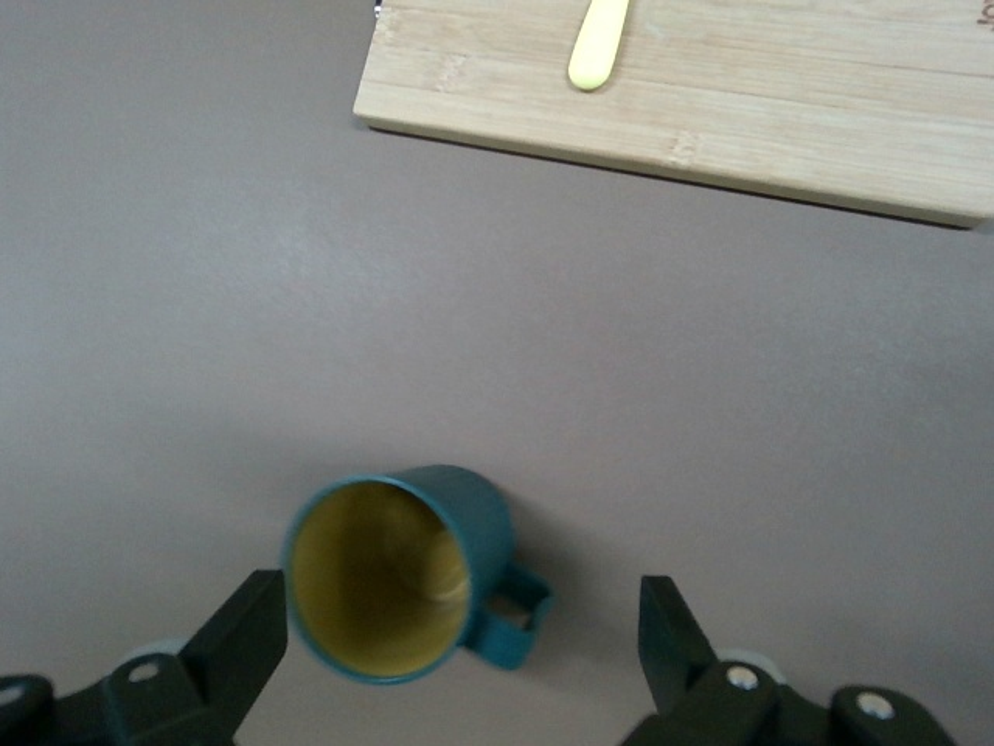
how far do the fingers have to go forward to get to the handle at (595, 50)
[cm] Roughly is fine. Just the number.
16
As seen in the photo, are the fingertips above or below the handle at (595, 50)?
below
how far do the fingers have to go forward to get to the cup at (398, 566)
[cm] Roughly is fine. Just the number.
15
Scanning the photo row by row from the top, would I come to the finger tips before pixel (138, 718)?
yes
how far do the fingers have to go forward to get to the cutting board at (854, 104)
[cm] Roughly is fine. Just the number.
14
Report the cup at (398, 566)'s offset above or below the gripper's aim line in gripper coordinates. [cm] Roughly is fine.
down 5
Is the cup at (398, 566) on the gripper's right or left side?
left
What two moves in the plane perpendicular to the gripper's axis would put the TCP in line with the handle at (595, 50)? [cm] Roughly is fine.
right 6, up 22
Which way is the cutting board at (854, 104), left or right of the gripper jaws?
right
